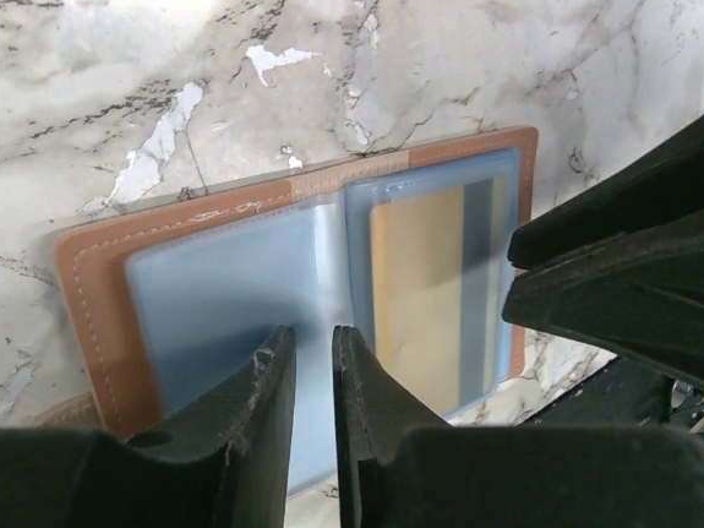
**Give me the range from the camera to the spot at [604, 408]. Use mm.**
That's 312 millimetres.

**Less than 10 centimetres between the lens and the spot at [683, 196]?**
No

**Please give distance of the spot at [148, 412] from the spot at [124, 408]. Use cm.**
Estimated: 0.6 centimetres.

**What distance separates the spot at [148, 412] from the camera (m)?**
I'd estimate 0.133 metres.

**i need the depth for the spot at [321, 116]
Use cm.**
I'd estimate 14.4 centimetres.

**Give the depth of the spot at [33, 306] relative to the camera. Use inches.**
4.5 inches or so.

